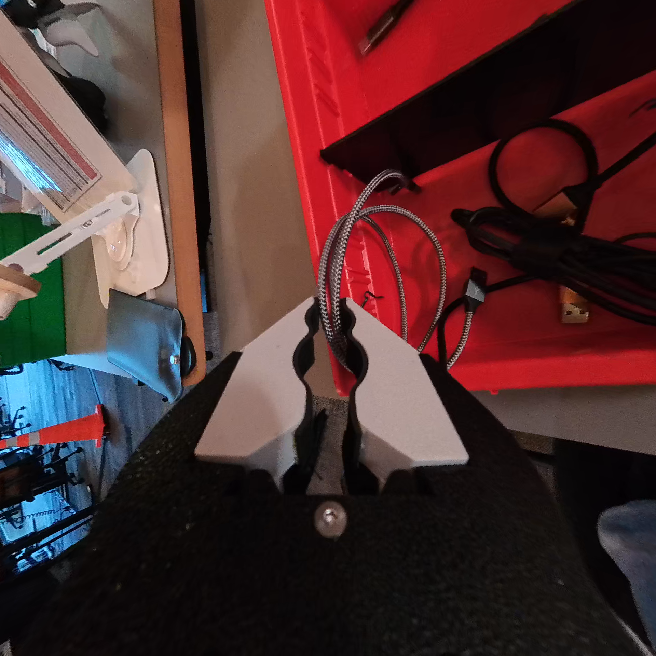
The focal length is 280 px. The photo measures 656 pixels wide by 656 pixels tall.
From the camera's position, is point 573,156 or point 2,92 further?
point 2,92

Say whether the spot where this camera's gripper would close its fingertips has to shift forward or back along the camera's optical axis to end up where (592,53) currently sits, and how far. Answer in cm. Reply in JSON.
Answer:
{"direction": "back", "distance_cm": 2.8}

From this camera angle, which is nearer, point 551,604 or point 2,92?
point 551,604

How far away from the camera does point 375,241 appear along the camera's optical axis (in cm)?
20.6

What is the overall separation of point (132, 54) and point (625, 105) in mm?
496

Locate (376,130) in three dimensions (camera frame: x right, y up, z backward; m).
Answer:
(0.027, 0.109, -0.152)

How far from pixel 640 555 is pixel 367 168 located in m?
0.465

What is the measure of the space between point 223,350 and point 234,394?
0.316m

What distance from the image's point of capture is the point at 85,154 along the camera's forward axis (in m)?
0.336

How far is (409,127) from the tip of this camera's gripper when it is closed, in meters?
0.107

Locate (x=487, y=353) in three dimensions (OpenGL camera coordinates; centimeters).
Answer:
(10.6, -1.7, -18.3)

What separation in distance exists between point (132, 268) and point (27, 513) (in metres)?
6.381

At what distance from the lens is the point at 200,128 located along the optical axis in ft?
1.225

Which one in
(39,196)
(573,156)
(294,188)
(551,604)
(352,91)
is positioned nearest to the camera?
(551,604)

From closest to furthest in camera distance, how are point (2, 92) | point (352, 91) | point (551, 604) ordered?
point (551, 604), point (352, 91), point (2, 92)

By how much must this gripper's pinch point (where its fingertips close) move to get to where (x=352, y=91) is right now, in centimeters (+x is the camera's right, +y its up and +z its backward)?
(1.9, 16.7, -5.9)

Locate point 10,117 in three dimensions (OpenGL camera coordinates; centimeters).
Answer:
(-38.9, 25.9, -33.7)

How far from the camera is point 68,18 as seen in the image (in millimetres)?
354

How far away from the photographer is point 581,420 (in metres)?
0.173

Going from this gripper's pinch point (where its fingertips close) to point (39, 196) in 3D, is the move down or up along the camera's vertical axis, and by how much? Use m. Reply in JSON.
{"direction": "up", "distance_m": 0.202}

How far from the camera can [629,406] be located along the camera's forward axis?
6.33 inches

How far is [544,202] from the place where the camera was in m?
0.171

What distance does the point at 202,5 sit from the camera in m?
0.331

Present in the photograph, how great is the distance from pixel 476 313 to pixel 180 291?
1.038ft

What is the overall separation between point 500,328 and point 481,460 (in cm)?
15.7

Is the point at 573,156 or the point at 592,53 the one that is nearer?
the point at 592,53

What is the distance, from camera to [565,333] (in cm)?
17.4
